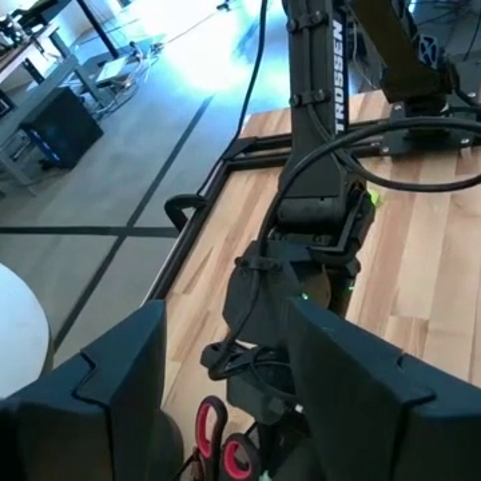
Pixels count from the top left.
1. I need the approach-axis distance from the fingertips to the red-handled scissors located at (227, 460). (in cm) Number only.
19.6
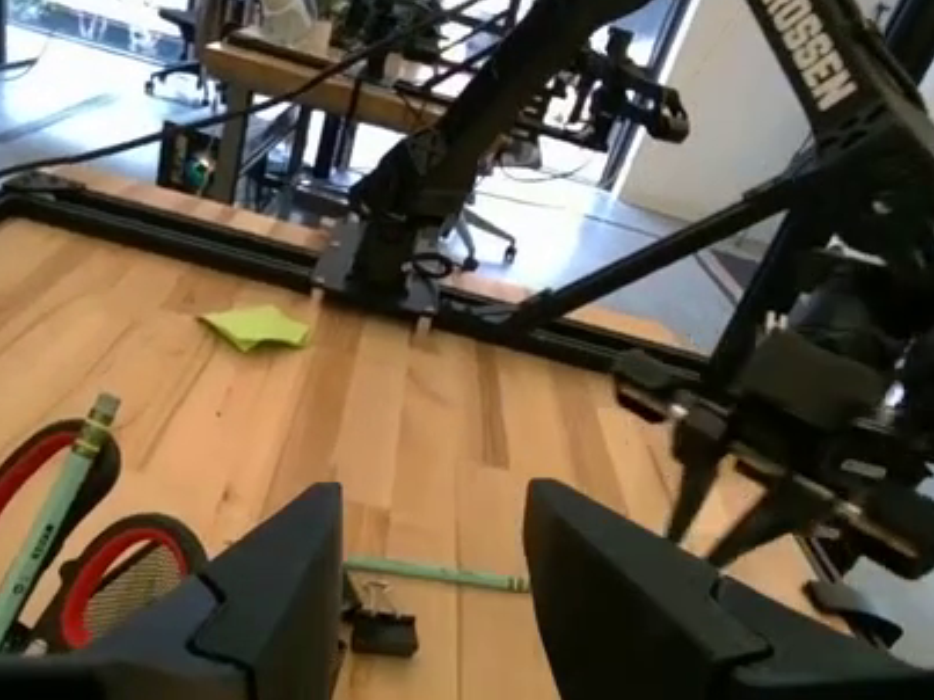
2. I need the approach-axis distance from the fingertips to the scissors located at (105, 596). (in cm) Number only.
9.7
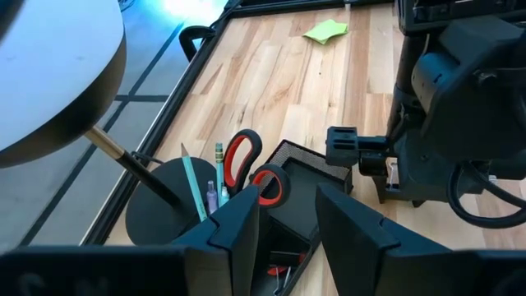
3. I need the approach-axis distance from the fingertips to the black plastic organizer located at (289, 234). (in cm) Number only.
18.2
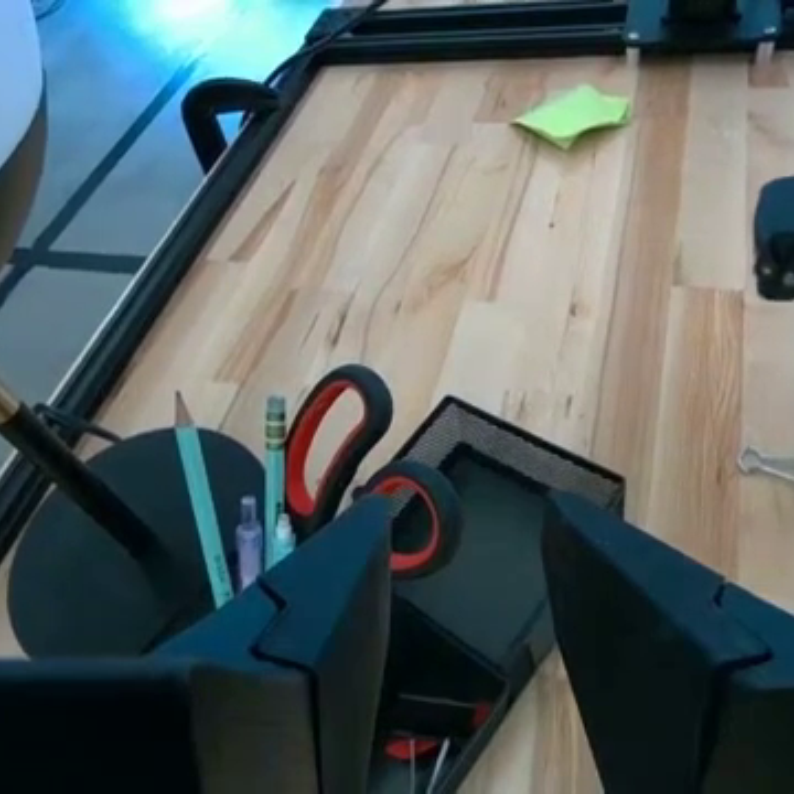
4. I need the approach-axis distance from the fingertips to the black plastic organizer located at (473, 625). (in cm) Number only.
19.1
